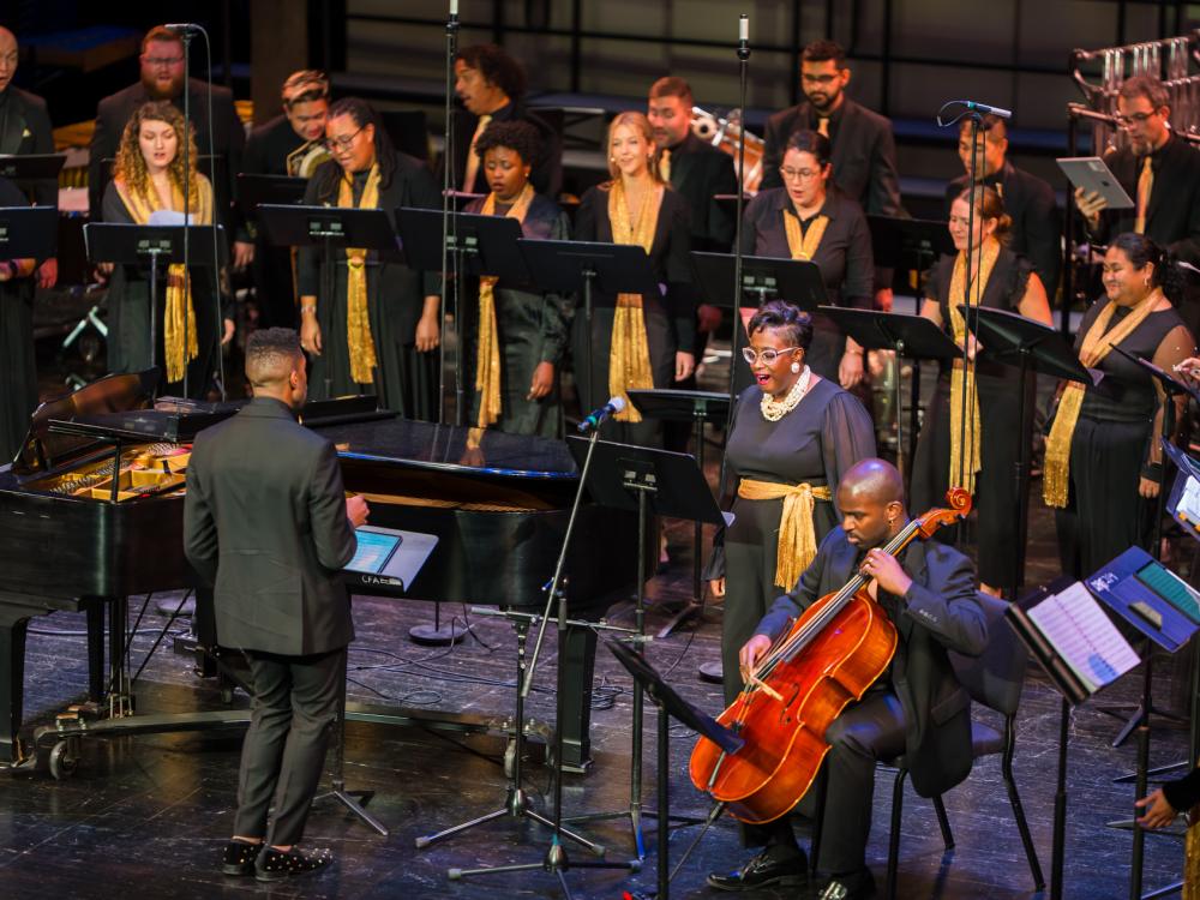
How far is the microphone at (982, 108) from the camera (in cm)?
1315.2
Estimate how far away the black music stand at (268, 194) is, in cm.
1960.9
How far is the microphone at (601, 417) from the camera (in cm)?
1038.7
